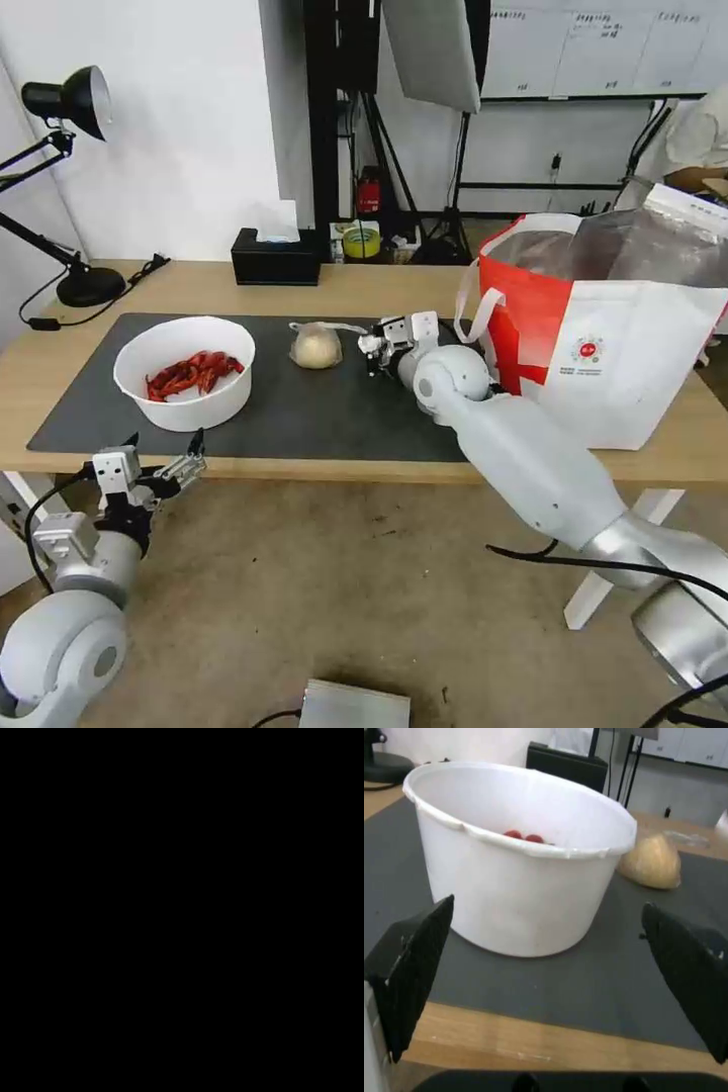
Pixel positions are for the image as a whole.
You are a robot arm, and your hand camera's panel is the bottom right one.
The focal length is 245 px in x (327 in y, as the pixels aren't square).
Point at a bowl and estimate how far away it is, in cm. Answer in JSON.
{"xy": [518, 864], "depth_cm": 17.2}
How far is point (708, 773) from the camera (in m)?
2.66
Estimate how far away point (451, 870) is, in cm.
19.6
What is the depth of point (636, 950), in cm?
26.8
